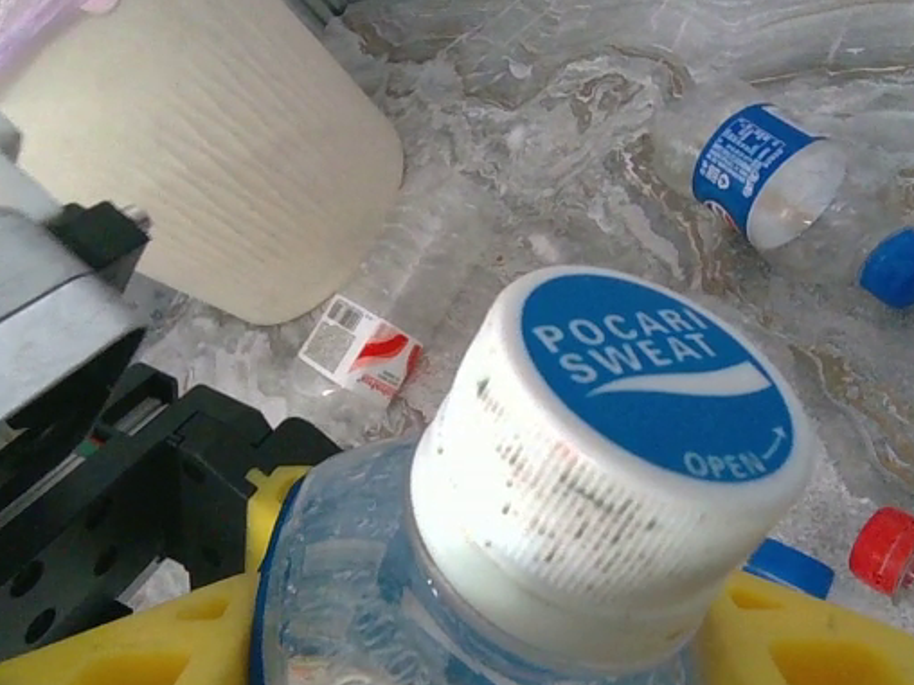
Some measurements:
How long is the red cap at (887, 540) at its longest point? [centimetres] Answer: I'd say 2.9 cm.
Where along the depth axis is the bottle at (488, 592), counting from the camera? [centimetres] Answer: 6.4 cm, roughly.
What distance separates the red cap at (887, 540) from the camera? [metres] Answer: About 0.245 m from the camera.
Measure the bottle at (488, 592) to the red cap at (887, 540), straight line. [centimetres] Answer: ~23.7 cm
